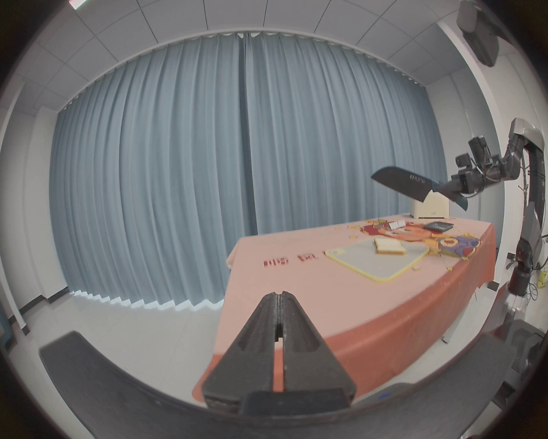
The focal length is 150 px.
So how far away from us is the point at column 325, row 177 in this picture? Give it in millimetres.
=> 1207
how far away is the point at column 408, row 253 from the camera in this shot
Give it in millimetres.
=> 292
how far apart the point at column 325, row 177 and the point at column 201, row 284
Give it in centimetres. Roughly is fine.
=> 144
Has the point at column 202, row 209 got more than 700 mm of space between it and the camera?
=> yes
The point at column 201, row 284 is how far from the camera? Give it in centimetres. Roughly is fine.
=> 119
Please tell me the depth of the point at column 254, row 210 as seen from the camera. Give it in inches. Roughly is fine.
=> 44
